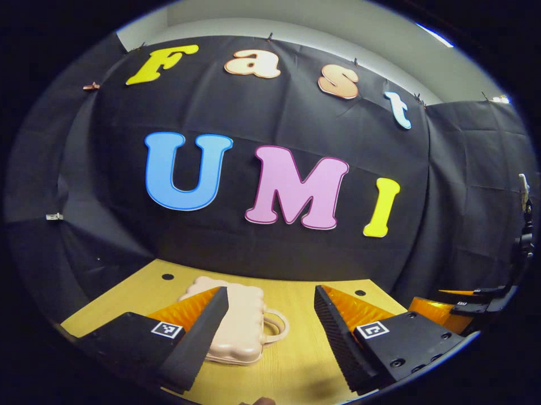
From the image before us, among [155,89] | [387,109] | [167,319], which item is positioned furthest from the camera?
[387,109]

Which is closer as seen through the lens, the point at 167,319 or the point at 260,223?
the point at 167,319

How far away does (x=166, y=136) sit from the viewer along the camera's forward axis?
53.2cm

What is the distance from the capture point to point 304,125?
23.30 inches

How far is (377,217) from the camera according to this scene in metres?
0.69

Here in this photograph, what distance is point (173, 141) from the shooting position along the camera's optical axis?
53.8cm

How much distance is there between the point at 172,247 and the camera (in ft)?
2.10

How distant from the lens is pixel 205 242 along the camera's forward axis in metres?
0.65

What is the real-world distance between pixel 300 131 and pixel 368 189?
1.254ft

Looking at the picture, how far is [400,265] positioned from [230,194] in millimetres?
1008

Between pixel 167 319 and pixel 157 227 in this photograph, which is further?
pixel 157 227

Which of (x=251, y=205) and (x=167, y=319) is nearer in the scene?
(x=167, y=319)

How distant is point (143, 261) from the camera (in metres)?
0.64

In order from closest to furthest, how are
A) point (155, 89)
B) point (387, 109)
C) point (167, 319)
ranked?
1. point (167, 319)
2. point (155, 89)
3. point (387, 109)

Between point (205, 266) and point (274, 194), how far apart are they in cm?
44.8

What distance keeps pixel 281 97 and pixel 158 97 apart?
49.3 centimetres

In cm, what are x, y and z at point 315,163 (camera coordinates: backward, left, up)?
(-62.2, -16.1, 16.1)

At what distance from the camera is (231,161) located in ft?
1.95

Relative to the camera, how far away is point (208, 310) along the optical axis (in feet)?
0.34

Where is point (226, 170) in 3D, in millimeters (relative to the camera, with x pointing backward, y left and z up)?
(-596, 150, 124)

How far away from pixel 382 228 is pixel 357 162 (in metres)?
0.37

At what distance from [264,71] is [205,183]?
552mm

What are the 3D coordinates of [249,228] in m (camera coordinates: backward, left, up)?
(-0.648, 0.075, -0.109)
